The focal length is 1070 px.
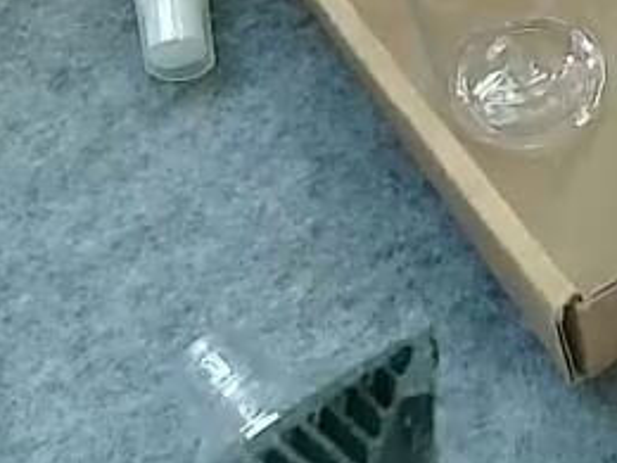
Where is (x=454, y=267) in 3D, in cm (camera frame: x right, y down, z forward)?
(3.2, 0.8, 23.1)

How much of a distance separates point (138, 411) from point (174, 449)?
0.013 metres

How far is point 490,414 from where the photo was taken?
215 millimetres

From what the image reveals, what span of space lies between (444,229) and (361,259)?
2.0 centimetres

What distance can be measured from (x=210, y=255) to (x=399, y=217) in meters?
0.045

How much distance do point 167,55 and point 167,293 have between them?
0.059 m

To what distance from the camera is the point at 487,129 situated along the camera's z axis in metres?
0.242

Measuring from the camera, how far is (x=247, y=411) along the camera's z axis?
231 mm

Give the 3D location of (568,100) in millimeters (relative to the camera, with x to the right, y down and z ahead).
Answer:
(59, -30, 240)

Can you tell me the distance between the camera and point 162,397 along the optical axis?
9.38 inches

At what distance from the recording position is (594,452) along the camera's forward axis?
0.205 meters

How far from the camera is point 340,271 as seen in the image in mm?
239

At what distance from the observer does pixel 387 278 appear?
235 mm

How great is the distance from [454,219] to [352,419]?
12.5cm

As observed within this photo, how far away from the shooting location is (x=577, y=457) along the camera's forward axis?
0.206 m

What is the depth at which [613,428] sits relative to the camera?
8.12 inches

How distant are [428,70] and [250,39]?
49 mm

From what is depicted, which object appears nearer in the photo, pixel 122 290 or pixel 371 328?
pixel 371 328

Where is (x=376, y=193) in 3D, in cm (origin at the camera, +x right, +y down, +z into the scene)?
(1.5, -0.9, 24.5)
